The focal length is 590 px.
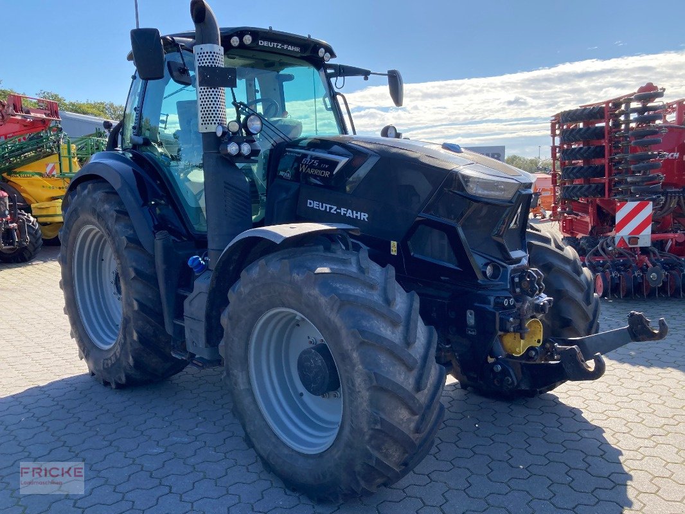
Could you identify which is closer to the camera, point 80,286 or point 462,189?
point 462,189

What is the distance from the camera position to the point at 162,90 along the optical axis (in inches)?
175

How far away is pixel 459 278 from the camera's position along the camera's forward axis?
3.38m

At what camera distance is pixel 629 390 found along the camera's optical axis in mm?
4469

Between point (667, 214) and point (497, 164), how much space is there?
5.62m

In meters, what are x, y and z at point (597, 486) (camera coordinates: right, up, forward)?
(1.35, -1.22, 3.12)

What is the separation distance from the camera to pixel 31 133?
12891mm

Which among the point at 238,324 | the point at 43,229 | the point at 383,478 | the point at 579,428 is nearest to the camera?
the point at 383,478

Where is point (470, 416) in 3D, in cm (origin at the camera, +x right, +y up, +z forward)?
(89, -110, 409)

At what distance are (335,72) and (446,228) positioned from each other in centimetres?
203

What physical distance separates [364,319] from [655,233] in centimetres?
682

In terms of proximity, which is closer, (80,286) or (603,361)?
(603,361)

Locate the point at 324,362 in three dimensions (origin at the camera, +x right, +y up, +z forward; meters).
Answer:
(-0.09, -0.53, 2.95)

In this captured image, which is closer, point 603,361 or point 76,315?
point 603,361

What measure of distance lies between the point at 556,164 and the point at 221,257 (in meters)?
7.95

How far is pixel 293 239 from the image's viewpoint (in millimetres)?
3150

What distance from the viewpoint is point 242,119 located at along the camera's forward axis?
3896mm

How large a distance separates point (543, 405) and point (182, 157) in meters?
3.16

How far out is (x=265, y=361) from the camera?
336 cm

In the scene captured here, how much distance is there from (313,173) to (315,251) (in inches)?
34.4

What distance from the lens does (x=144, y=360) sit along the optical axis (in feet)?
14.2

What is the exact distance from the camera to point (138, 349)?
4.25 metres

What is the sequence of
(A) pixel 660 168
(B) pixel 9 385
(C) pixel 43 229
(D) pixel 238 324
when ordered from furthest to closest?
1. (C) pixel 43 229
2. (A) pixel 660 168
3. (B) pixel 9 385
4. (D) pixel 238 324
